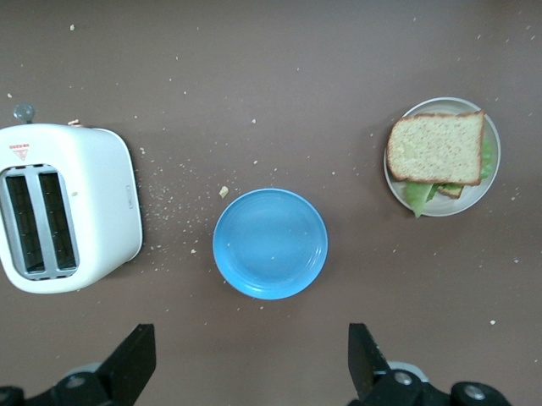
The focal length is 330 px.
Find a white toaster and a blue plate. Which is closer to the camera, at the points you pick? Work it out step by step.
White toaster: pixel (70, 224), depth ≈ 41.4 cm
Blue plate: pixel (269, 238), depth ≈ 58.6 cm
Compare the depths: 41.4 < 58.6
Closer to the camera: white toaster
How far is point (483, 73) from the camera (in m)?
0.55
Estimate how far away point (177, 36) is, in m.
0.54
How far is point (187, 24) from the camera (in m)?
0.53
